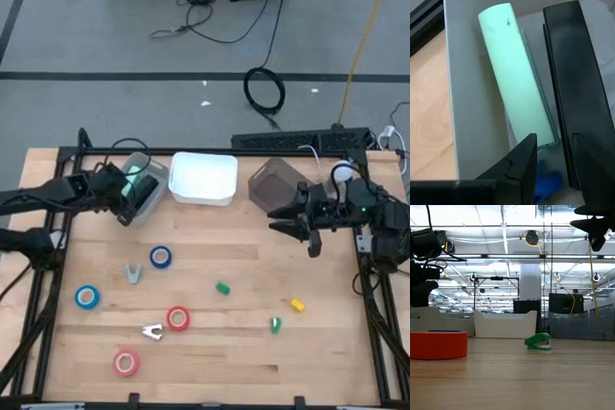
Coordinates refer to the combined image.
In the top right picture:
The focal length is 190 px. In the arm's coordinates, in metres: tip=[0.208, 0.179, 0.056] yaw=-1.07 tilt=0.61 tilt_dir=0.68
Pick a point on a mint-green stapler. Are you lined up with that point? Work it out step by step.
Mint-green stapler: pixel (515, 82)
Going straight down, the gripper lands at: (554, 141)
Gap right in the picture ~ -0.027 m
Gap up in the picture ~ 0.042 m
Picture right, in the arm's axes = (cos(yaw), sin(yaw)) = (cos(-1.07), sin(-1.07)) = (0.480, -0.877)
Picture up, in the arm's axes = (-sin(yaw), cos(yaw)) = (0.877, 0.480)
Move = gap right * picture right + gap up * picture up = -0.027 * (0.480, -0.877) + 0.042 * (0.877, 0.480) = (0.024, 0.044) m
Goal = tip + move = (0.208, 0.179) + (0.024, 0.044) = (0.232, 0.223) m
Distance to move = sqrt(0.024**2 + 0.044**2) = 0.050 m
Lined up (within 0.02 m)? 0.050 >= 0.02, so no
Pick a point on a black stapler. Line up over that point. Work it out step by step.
Black stapler: pixel (581, 87)
Going straight down, the gripper lands at: (554, 141)
Gap right in the picture ~ 0.019 m
Gap up in the picture ~ 0.034 m
Picture right, in the arm's axes = (cos(yaw), sin(yaw)) = (cos(-1.07), sin(-1.07)) = (0.480, -0.877)
Picture up, in the arm's axes = (-sin(yaw), cos(yaw)) = (0.877, 0.480)
Move = gap right * picture right + gap up * picture up = 0.019 * (0.480, -0.877) + 0.034 * (0.877, 0.480) = (0.039, 0.000) m
Goal = tip + move = (0.208, 0.179) + (0.039, 0.000) = (0.247, 0.179) m
Distance to move = sqrt(0.039**2 + 0.000**2) = 0.039 m
Already lined up (within 0.02 m)? 0.039 >= 0.02, so no
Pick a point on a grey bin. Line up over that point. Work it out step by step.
Grey bin: pixel (464, 87)
Going straight down, the gripper lands at: (554, 141)
Gap right in the picture ~ -0.056 m
Gap up in the picture ~ 0.033 m
Picture right, in the arm's axes = (cos(yaw), sin(yaw)) = (cos(-1.07), sin(-1.07)) = (0.480, -0.877)
Picture up, in the arm's axes = (-sin(yaw), cos(yaw)) = (0.877, 0.480)
Move = gap right * picture right + gap up * picture up = -0.056 * (0.480, -0.877) + 0.033 * (0.877, 0.480) = (0.002, 0.065) m
Goal = tip + move = (0.208, 0.179) + (0.002, 0.065) = (0.210, 0.244) m
Distance to move = sqrt(0.002**2 + 0.065**2) = 0.065 m
Already lined up (within 0.02 m)? 0.065 >= 0.02, so no
